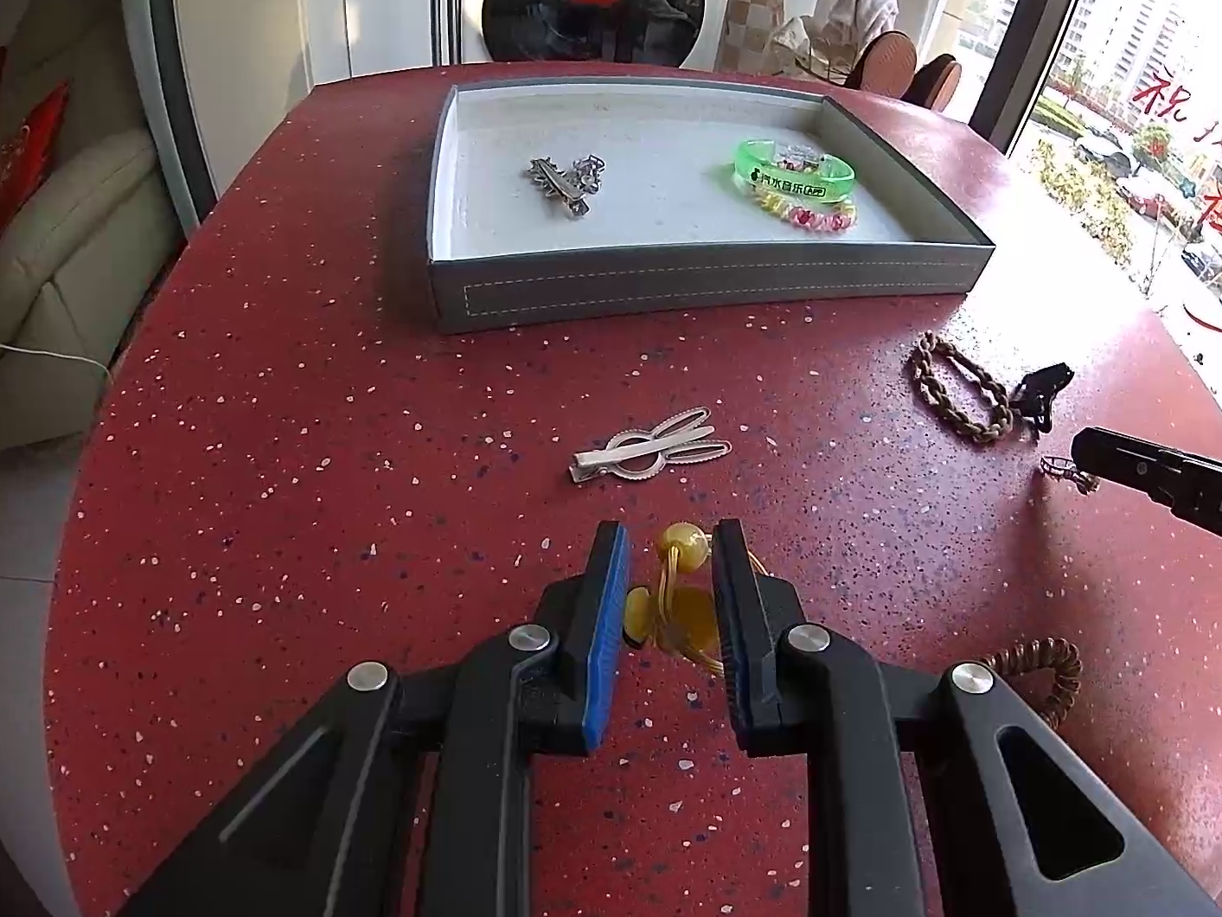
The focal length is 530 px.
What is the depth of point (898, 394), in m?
0.219
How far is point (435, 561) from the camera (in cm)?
14.6
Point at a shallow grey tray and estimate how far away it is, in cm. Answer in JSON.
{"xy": [672, 137], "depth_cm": 33.4}
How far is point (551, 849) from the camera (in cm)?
9.9
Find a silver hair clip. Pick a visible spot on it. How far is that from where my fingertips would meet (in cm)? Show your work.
Where the fingertips would meet: pixel (670, 537), depth ~ 13.1 cm
Silver hair clip: pixel (676, 441), depth ~ 18.5 cm
Forward = object depth - fingertip depth = 18.5 - 13.1 = 5.4 cm
Right of the fingertips ~ 0.2 cm
Down from the fingertips ~ -2.0 cm
Total distance = sqrt(forward**2 + right**2 + down**2) = sqrt(5.4**2 + 0.2**2 + (-2.0)**2) = 5.8 cm
